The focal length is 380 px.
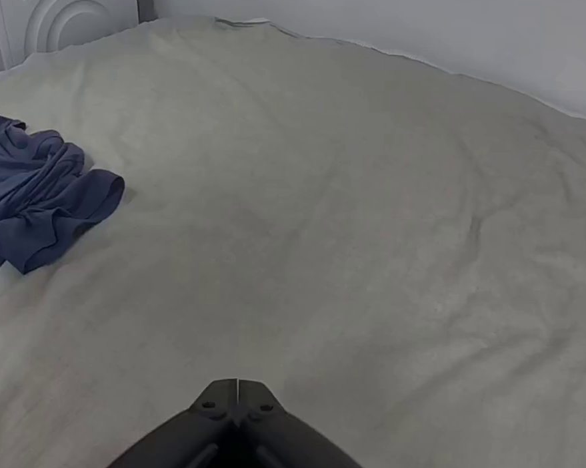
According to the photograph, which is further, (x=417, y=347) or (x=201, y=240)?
(x=201, y=240)

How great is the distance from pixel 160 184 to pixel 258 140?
140 millimetres

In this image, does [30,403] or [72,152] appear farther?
[72,152]

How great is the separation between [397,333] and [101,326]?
22.0 cm

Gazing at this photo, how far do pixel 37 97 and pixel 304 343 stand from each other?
63.4cm

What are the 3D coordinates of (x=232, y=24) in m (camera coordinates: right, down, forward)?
(-0.157, -0.587, 0.946)

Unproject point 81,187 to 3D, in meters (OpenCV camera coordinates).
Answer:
(-0.208, -0.046, 0.331)

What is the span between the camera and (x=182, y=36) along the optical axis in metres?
0.83

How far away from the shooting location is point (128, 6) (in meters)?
1.07

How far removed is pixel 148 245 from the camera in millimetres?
314

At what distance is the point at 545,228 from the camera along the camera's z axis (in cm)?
37.9

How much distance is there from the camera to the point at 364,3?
3.018 feet

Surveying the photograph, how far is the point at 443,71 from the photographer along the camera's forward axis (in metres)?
0.80

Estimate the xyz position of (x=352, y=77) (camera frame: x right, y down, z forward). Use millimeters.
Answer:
(119, -297, 682)

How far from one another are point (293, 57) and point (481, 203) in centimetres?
52.7

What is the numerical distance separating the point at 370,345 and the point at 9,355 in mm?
268

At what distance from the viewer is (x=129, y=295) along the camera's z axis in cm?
27.3

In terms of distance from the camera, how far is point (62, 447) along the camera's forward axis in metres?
0.18

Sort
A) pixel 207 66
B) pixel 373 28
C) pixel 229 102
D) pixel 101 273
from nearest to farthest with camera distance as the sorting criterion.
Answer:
pixel 101 273 < pixel 229 102 < pixel 207 66 < pixel 373 28

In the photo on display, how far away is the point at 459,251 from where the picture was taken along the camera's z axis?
0.34 meters

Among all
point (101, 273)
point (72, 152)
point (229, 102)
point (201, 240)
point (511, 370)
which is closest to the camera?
point (511, 370)

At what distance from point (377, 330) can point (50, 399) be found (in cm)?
23.6

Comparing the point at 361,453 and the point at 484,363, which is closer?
the point at 361,453
